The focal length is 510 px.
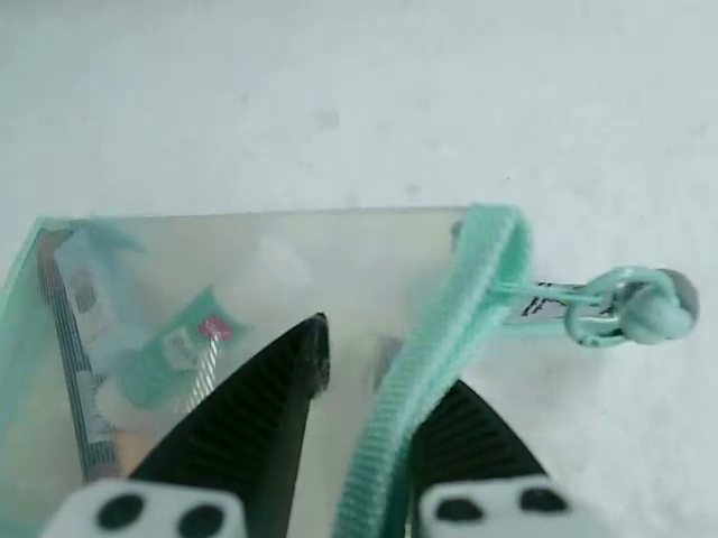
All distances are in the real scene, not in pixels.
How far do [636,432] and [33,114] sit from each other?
28.6 centimetres

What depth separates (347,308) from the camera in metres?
0.178

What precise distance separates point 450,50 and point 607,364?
0.141 m

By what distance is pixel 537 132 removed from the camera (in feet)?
0.672

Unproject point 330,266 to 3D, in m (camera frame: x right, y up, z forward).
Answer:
(-0.008, -0.002, 0.184)

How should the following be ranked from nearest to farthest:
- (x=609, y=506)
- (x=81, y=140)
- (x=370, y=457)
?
(x=370, y=457) → (x=609, y=506) → (x=81, y=140)

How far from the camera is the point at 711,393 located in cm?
17.3

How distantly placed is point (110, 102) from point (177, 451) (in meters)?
0.200

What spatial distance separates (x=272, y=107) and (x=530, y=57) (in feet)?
0.365

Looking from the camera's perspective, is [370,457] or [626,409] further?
[626,409]

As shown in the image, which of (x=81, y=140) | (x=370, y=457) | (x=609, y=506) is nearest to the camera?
(x=370, y=457)

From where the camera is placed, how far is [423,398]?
105mm

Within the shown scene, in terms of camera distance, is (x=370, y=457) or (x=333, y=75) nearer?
(x=370, y=457)

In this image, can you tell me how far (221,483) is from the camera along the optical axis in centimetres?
8.1

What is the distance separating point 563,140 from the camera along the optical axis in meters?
0.203

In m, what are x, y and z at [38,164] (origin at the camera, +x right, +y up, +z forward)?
(-0.143, 0.044, 0.233)

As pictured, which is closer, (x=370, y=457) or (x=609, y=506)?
(x=370, y=457)

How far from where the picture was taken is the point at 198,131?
8.87 inches

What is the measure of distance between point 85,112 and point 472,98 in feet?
0.575

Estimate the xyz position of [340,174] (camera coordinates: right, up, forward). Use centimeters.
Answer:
(-0.5, 3.6, 21.0)

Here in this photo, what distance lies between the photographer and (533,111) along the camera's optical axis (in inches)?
8.16

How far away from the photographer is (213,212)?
0.700ft
